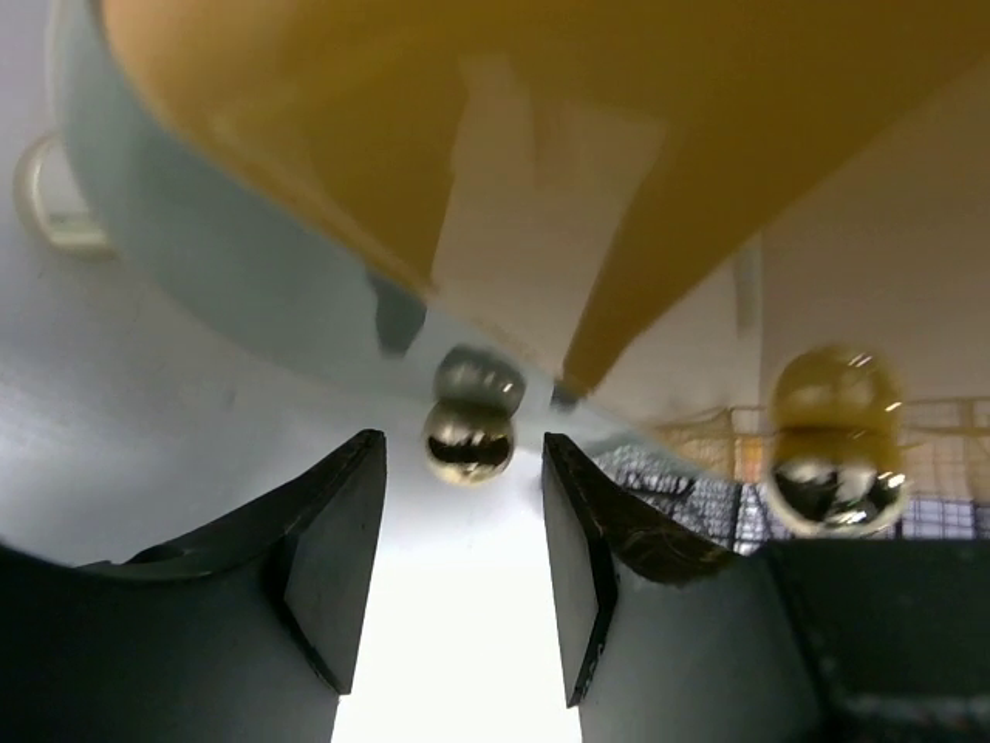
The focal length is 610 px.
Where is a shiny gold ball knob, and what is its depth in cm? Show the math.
Pixel: (469, 440)
Opposite edges: (424, 442), (514, 442)
Size in pixels = 514 - 424 = 90 px
True size: about 2.3 cm
Depth = focal length * true size / size in pixels = 610 * 2.3 / 90 = 15.6 cm
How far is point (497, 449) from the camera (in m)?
0.15
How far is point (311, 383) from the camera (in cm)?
18.4
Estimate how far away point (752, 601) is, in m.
0.04
